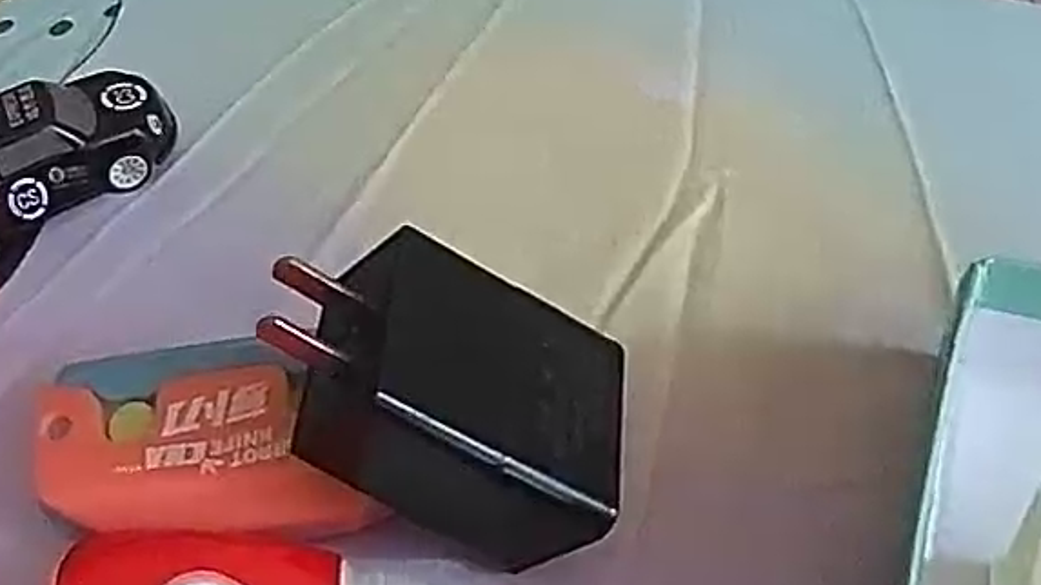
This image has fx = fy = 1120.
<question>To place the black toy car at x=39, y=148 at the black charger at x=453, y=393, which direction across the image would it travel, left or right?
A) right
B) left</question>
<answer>A)</answer>
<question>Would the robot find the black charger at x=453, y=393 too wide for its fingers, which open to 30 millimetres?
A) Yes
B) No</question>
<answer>A)</answer>
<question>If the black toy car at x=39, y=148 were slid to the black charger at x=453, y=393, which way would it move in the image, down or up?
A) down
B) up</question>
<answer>A)</answer>
